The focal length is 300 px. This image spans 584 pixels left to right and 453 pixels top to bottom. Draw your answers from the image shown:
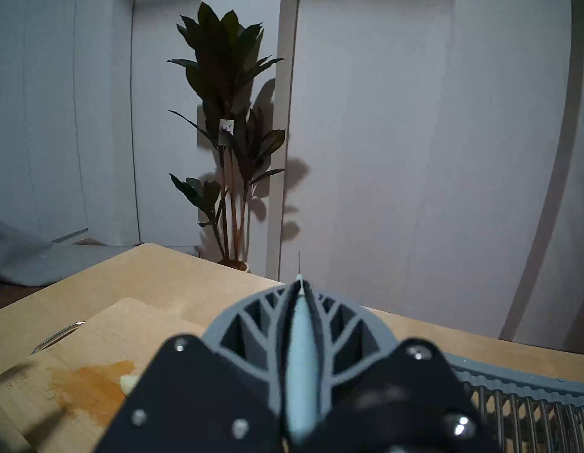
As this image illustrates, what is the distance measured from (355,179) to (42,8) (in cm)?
245.2

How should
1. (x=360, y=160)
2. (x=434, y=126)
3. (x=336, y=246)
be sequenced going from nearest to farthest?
(x=434, y=126) → (x=360, y=160) → (x=336, y=246)

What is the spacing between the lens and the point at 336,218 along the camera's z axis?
1.72m

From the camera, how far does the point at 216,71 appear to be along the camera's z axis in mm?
1253

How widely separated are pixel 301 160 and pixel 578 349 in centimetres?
196.9

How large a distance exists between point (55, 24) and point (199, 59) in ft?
5.17

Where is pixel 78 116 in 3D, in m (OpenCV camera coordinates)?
(-1.680, -0.844, 2.089)

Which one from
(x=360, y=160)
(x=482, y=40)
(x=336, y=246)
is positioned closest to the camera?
(x=482, y=40)

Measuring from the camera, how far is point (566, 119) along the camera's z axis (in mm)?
1121

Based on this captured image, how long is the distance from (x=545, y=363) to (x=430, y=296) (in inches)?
43.18

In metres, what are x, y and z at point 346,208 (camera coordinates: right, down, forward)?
(0.310, -0.098, 1.683)

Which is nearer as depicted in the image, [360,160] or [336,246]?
[360,160]

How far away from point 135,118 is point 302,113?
1.35 m

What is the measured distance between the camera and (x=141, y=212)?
93.00 inches

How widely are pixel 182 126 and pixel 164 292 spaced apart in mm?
1696

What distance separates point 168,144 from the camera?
80.29 inches

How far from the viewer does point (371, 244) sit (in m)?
1.69

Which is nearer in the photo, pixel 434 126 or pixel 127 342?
pixel 127 342

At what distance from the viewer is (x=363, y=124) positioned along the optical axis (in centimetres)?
150.2

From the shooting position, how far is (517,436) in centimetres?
21.2

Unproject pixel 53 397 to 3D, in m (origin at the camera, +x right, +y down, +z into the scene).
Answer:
(-0.272, 0.198, 0.289)

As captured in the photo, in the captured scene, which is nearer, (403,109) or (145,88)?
(403,109)

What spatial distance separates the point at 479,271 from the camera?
4.279 feet
